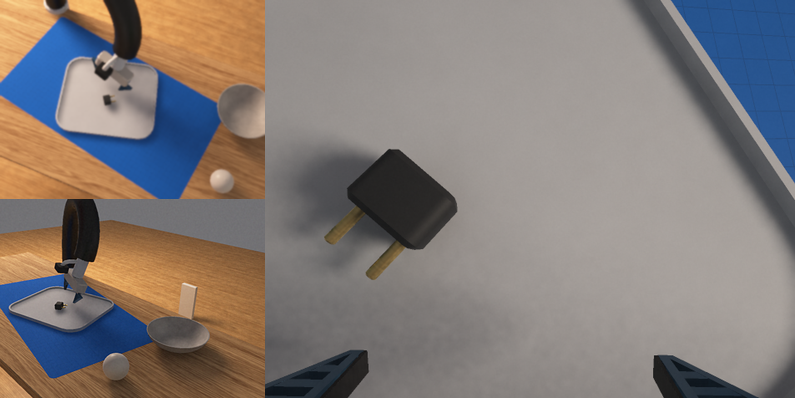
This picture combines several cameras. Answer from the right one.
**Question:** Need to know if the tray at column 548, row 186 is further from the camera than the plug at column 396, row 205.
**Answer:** yep

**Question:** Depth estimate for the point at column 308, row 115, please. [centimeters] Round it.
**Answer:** ~13 cm

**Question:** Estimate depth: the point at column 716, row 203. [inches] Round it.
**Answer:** ~6 in

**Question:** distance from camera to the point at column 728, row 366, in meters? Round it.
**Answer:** ~0.13 m

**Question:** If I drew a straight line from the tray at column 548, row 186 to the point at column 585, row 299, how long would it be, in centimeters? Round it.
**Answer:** ~5 cm

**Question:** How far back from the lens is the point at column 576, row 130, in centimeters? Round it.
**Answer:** ~14 cm

